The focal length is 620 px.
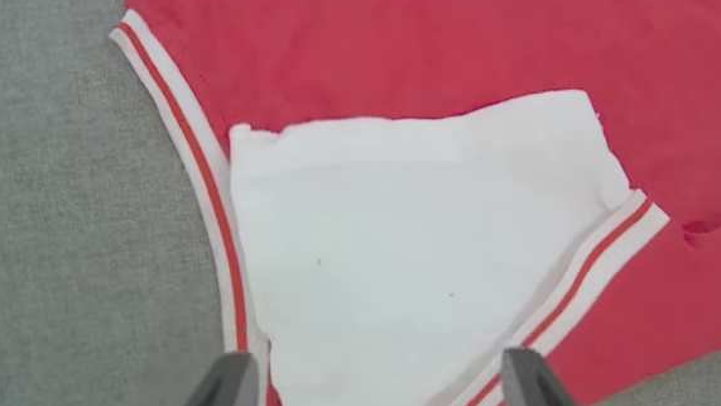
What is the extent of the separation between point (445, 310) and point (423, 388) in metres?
0.028

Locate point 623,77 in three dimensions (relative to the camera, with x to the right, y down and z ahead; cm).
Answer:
(11.3, -5.3, 27.1)

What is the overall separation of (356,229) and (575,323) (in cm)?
8.3

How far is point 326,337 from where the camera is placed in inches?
8.13

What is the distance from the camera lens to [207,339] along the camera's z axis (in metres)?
0.211

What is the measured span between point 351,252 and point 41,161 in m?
0.113

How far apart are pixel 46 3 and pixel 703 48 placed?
0.276 meters

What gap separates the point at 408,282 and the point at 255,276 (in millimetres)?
53

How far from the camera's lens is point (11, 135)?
0.750 feet

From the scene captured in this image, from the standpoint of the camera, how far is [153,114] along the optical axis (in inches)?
9.39

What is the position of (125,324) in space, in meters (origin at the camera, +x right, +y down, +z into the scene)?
(-0.080, 0.041, 0.210)

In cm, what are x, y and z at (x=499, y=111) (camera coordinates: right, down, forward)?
(5.3, -3.4, 24.2)

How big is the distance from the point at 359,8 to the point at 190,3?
6.4 cm

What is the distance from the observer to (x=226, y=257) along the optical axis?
0.220 meters

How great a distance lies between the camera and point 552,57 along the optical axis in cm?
26.8

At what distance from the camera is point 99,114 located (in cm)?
23.6

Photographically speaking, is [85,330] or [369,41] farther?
[369,41]

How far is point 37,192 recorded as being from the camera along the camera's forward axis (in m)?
0.222

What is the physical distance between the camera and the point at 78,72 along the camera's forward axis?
241 mm
